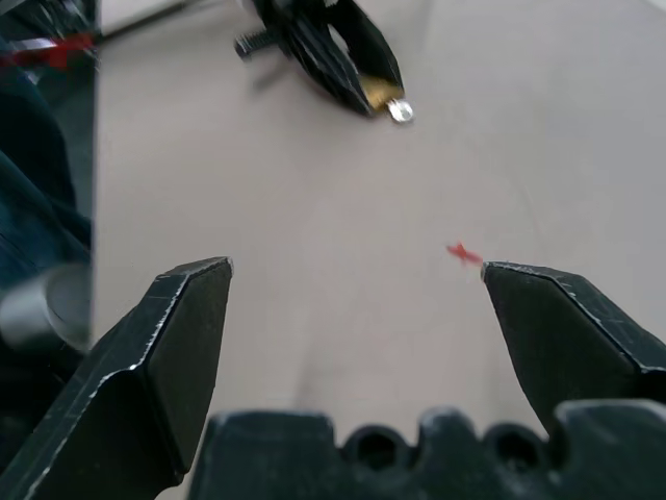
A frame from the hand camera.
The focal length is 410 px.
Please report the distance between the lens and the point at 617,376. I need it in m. 0.061 m.
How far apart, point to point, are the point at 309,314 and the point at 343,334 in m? 0.018 m.
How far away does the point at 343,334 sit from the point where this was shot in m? 0.174 m.
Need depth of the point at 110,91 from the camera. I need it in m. 0.297 m.
